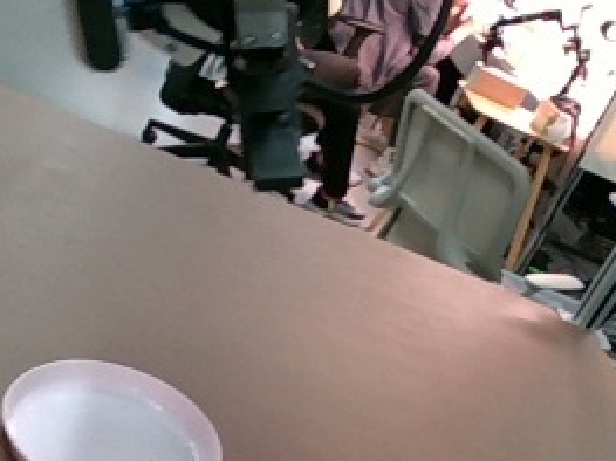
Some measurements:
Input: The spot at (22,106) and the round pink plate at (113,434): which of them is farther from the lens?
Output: spot at (22,106)
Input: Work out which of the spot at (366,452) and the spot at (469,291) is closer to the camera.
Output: spot at (366,452)
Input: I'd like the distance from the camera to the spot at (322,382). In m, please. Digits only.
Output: 1.01
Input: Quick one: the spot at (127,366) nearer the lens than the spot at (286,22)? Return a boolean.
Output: false
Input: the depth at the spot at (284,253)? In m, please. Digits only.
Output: 1.29
